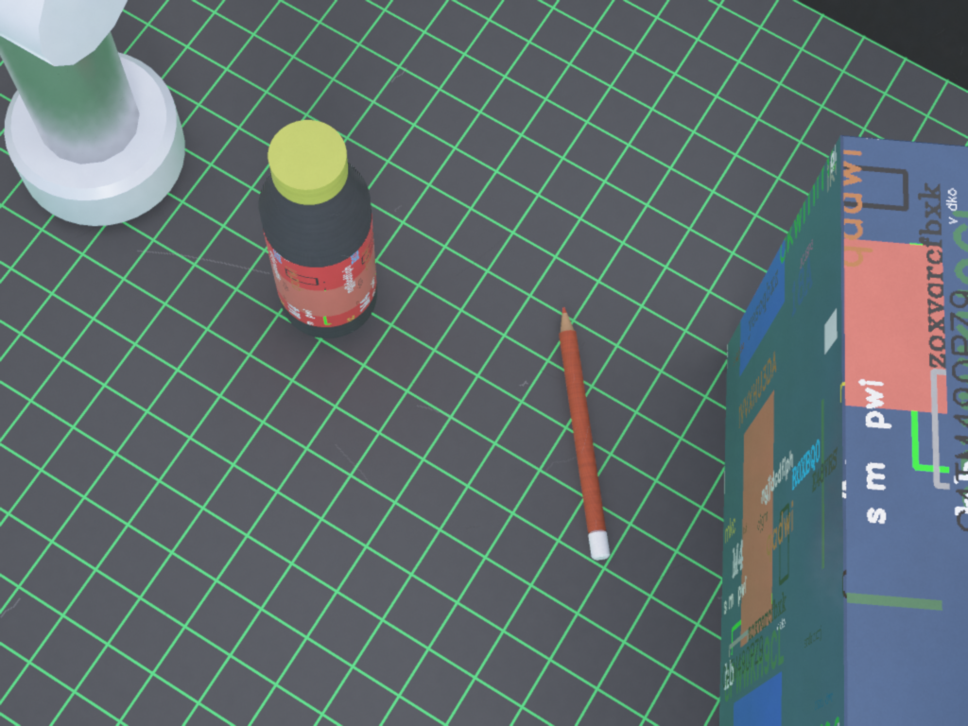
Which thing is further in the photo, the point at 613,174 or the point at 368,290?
the point at 613,174

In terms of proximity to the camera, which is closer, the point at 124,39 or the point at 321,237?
the point at 321,237

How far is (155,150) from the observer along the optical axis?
2.276ft

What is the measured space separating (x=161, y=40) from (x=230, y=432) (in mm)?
209

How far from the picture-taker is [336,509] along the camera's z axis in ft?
2.216

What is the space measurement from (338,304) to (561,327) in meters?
0.107

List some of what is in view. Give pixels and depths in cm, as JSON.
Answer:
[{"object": "pen", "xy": [583, 440], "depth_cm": 68.2}]

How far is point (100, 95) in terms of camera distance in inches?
25.41

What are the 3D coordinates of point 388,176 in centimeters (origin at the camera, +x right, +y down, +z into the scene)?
(-4.6, -9.0, 73.3)

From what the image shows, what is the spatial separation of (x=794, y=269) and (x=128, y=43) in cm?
36.6

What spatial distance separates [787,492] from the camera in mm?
552

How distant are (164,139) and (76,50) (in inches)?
4.43

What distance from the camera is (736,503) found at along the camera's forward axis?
2.135ft

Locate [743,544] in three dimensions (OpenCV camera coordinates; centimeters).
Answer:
(10.8, 7.6, 62.8)

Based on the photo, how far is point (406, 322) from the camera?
0.707 meters

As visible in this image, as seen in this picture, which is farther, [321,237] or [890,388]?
[321,237]

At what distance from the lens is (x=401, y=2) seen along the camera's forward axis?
766mm

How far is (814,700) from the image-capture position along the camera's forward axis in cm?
48.7
